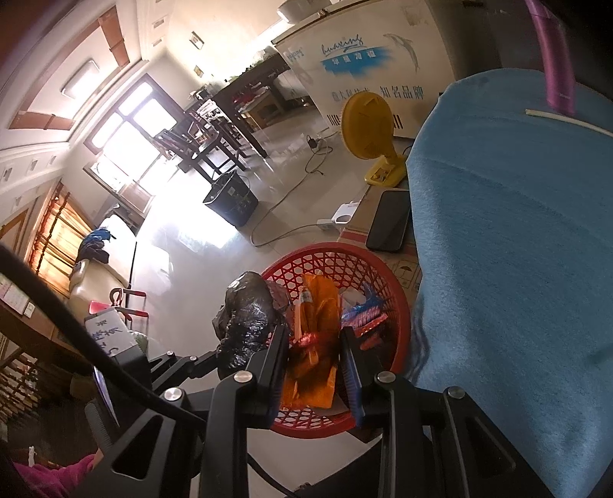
(1) distance from camera to pixel (x=474, y=238) in inches? Number only.
Solution: 6.2
(2) Which one is more in the foreground, pixel (x=282, y=109) or pixel (x=489, y=166)?
Solution: pixel (x=489, y=166)
(3) Let me know the depth of pixel (x=389, y=179). In inches, please. Number only.
Solution: 40.0
(4) Depth to pixel (x=325, y=161), please. In inches, please. Number only.
Solution: 57.8
(5) Is the separation between pixel (x=228, y=133) and the camera under 30 inches?
Solution: nope
